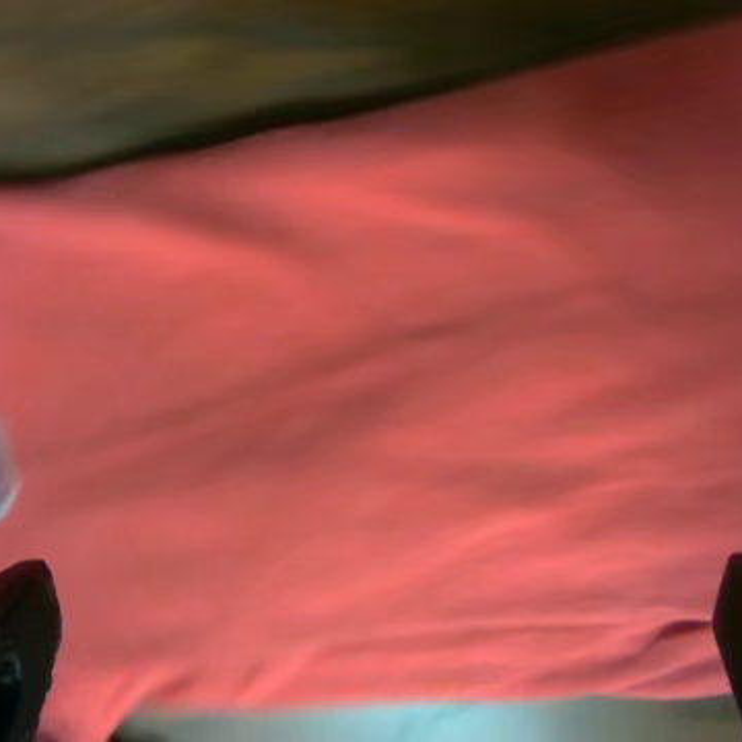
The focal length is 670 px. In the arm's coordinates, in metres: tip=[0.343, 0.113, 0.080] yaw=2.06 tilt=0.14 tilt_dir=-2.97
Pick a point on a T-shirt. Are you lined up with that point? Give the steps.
T-shirt: at (384, 380)
Spot straight below the gripper: (368, 397)
Offset right in the image ≈ 0.004 m
Offset up in the image ≈ 0.005 m
Image right, in the arm's axes = (cos(yaw), sin(yaw)) = (cos(2.06), sin(2.06)) = (-0.470, 0.883)
Image up, in the arm's axes = (-sin(yaw), cos(yaw)) = (-0.883, -0.470)
Move = offset right * image right + offset up * image up = 0.004 * (-0.470, 0.883) + 0.005 * (-0.883, -0.470) = (-0.006, 0.001) m
New position = tip + move = (0.343, 0.113) + (-0.006, 0.001) = (0.337, 0.114) m
Distance to move = sqrt((-0.006)^2 + 0.001^2) = 0.006 m
Lined up (within 0.02 m)? 0.006 < 0.02, so yes
